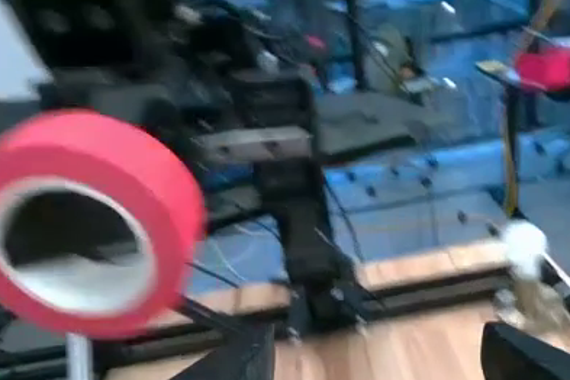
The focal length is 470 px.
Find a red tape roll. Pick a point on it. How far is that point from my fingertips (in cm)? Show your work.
Where the fingertips would meet: pixel (386, 339), depth ≈ 10.9 cm
Red tape roll: pixel (76, 153), depth ≈ 11.7 cm
Ahead = object depth - fingertip depth = 11.7 - 10.9 = 0.8 cm
Right of the fingertips ≈ -7.7 cm
Down from the fingertips ≈ -4.5 cm
Total distance = √(ahead² + right² + down²) = √(0.8² + (-7.7)² + (-4.5)²) = 9.0 cm
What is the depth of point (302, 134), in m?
0.235
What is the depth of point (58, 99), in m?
0.191
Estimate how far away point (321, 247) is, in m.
0.686
